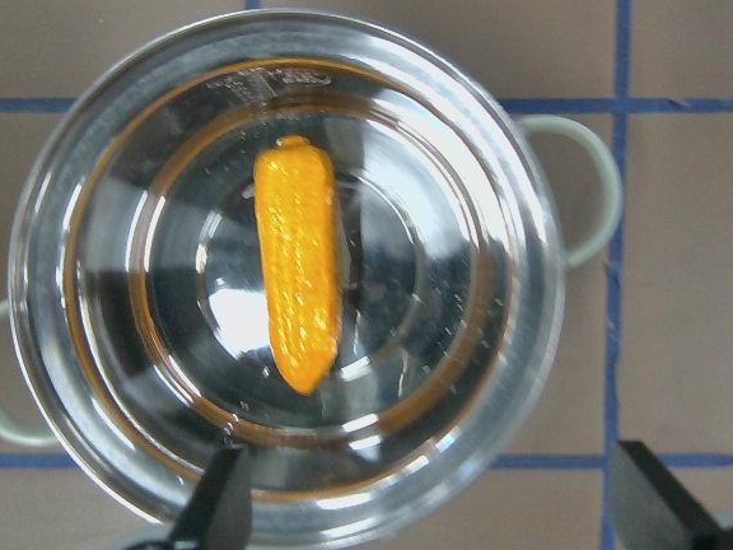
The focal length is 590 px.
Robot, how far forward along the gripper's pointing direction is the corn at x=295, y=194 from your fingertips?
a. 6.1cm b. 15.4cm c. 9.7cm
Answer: b
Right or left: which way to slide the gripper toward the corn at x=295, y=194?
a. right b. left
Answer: b
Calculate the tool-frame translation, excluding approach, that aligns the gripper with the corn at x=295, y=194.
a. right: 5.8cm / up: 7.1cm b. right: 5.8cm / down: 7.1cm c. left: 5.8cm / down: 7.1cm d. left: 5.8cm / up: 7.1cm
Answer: d
